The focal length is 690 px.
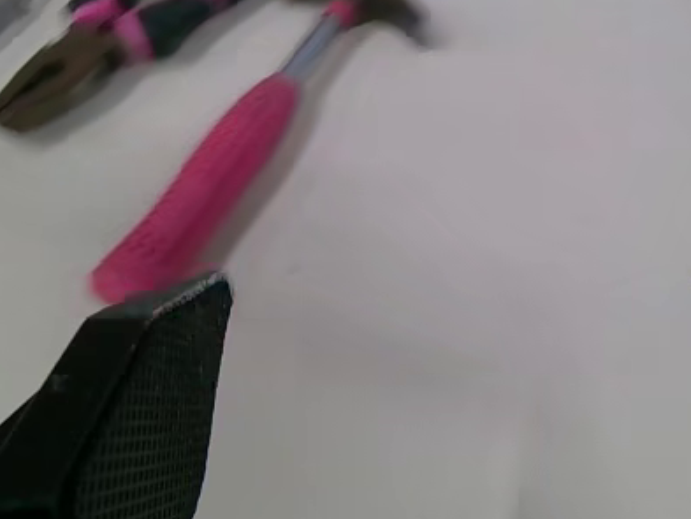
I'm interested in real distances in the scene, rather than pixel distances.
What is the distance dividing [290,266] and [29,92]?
0.396 ft

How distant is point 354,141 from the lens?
24.4cm

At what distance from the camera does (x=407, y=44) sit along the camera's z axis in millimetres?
278

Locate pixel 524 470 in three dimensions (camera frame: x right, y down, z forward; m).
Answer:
(0.042, 0.050, 0.161)

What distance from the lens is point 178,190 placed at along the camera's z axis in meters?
0.210

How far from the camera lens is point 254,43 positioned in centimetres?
28.0

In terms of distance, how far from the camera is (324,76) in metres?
0.264

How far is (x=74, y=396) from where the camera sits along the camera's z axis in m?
0.066

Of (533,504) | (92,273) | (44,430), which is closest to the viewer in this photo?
(44,430)

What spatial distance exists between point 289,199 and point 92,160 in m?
0.070

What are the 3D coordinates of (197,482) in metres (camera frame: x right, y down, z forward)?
(-0.018, 0.028, 0.089)

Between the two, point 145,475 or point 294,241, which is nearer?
point 145,475

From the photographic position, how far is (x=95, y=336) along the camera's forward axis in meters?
0.074

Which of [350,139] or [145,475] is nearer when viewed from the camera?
[145,475]

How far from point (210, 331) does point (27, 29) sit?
0.243 meters

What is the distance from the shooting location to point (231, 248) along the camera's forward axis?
0.698 ft

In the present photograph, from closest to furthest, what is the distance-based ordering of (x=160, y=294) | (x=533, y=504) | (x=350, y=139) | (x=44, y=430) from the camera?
(x=44, y=430) → (x=160, y=294) → (x=533, y=504) → (x=350, y=139)

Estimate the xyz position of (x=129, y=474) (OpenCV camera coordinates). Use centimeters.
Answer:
(-2.1, 2.0, 6.8)

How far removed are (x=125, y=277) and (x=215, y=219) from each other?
0.105 feet

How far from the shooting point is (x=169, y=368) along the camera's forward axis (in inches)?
3.13

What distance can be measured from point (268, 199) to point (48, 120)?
90 millimetres

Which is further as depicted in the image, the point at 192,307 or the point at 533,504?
the point at 533,504
